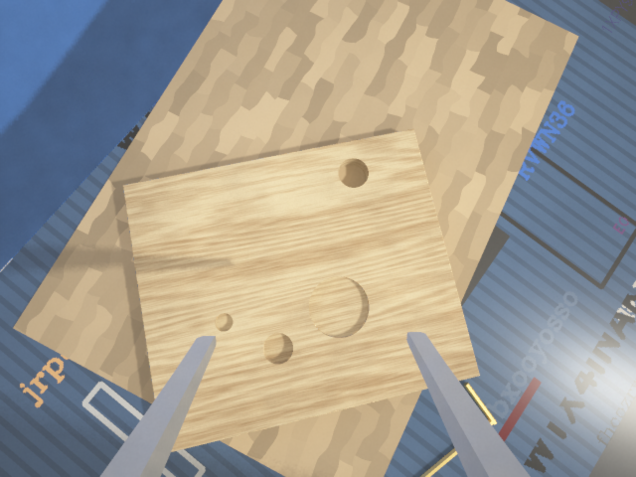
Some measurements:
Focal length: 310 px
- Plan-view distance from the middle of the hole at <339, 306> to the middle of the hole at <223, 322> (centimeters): 7.2 cm
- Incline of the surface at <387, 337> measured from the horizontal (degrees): 0 degrees
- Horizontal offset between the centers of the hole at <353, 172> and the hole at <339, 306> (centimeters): 8.8 cm
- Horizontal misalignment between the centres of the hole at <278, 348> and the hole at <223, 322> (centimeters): 3.7 cm
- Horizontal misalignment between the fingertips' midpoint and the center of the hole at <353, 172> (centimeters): 9.7 cm
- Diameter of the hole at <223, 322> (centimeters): 1.1 cm
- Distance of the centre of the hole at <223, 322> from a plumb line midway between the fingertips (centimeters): 5.4 cm
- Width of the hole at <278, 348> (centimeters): 1.9 cm
